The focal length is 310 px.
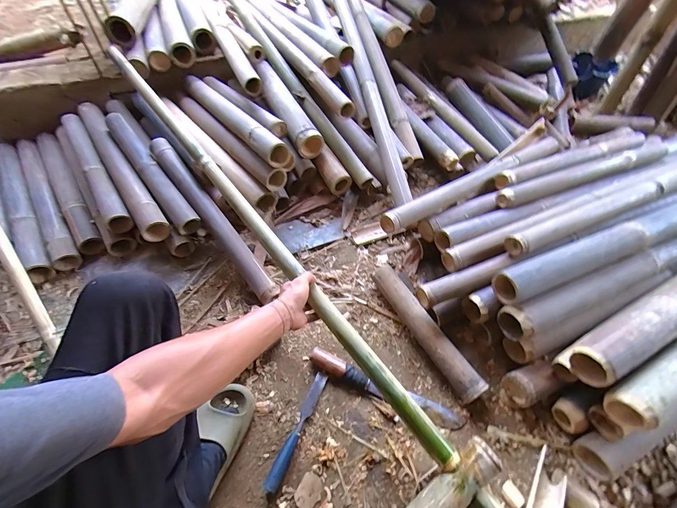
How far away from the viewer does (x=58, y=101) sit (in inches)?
38.59

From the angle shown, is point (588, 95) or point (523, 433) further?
point (588, 95)

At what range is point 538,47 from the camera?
1.496 m

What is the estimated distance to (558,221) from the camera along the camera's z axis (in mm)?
737

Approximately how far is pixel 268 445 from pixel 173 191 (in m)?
0.637

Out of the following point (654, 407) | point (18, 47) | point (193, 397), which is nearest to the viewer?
point (193, 397)

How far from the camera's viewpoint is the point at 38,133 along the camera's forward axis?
3.341ft

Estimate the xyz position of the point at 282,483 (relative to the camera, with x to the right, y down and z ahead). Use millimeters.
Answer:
(-104, 422, 577)

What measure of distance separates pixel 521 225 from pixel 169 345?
779 millimetres

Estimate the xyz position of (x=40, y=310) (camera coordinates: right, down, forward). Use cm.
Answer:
(-63.2, 12.0, 66.5)

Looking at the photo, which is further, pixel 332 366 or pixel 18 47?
pixel 18 47

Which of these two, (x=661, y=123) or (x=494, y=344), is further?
(x=661, y=123)

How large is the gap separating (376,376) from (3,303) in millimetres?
887

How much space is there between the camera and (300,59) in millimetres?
954

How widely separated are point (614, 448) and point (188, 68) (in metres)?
1.499

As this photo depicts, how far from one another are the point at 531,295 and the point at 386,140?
600 millimetres

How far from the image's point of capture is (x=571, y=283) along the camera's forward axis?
66.9 cm

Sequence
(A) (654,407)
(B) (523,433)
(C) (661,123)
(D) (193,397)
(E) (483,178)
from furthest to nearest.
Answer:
(C) (661,123) > (E) (483,178) > (B) (523,433) > (A) (654,407) > (D) (193,397)

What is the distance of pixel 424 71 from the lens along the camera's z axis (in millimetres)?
1495

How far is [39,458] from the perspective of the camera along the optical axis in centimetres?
23.2

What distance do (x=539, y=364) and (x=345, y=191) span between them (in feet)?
2.236

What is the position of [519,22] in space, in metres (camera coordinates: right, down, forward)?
(0.802, -1.025, 1.388)

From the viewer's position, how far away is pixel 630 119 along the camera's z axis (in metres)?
1.301
